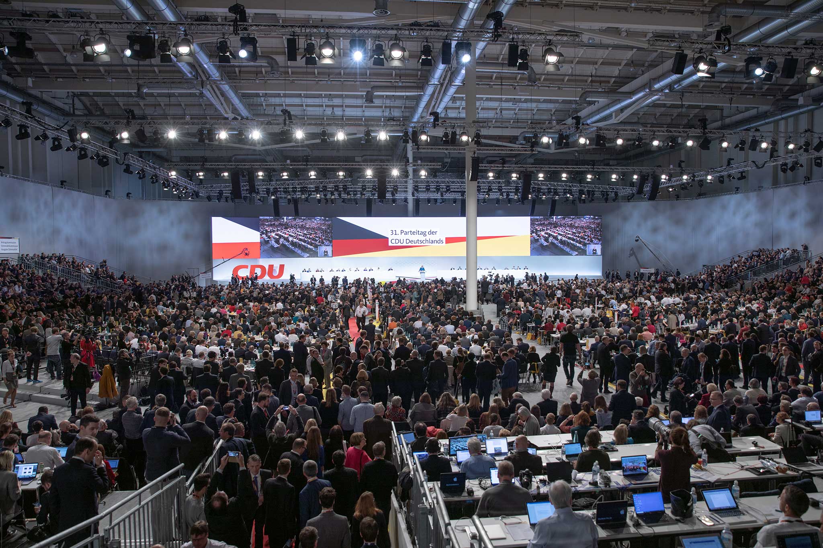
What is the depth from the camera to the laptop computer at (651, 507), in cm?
461.3
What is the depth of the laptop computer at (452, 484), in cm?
521.5
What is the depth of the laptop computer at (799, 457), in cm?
574.2
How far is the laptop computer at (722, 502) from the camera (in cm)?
475.4
